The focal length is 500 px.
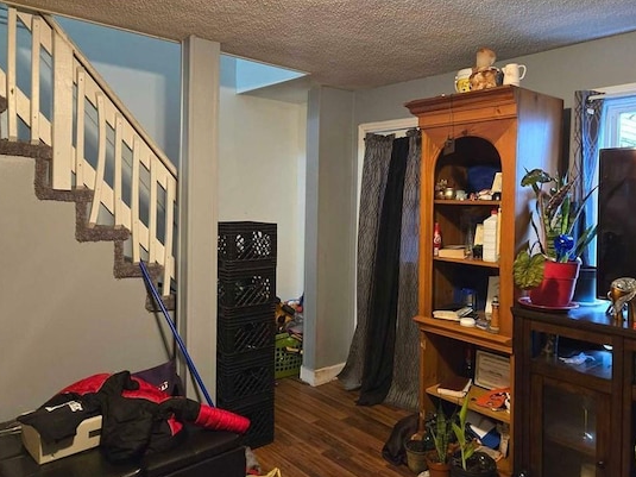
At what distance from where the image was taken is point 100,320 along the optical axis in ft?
8.71

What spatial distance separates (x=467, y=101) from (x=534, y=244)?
792 millimetres

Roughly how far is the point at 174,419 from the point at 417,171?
85.2 inches

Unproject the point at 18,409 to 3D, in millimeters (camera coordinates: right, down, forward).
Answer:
(-1405, 802, 2460)

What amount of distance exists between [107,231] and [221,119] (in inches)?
72.0

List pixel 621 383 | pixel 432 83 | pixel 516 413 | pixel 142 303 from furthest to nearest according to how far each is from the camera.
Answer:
pixel 432 83
pixel 142 303
pixel 516 413
pixel 621 383

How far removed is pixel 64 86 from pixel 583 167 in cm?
264

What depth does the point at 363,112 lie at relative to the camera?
3.90 metres

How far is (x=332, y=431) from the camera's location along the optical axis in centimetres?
319

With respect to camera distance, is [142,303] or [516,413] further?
[142,303]

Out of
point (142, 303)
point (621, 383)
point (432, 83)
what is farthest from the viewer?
point (432, 83)

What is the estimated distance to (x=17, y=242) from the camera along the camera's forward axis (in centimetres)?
241

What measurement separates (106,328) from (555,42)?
281 cm

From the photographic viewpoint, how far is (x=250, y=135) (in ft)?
14.3

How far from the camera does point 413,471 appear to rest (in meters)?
2.70

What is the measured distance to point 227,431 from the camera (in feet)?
7.50

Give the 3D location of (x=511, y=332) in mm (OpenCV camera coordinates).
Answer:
(931, 450, 2400)

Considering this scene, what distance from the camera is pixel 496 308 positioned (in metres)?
2.52

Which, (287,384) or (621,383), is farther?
(287,384)

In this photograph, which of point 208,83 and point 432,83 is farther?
point 432,83

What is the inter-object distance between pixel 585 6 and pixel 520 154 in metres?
0.69

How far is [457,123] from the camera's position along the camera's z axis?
2.60 metres

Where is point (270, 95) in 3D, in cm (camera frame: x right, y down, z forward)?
(-40, -122, 429)
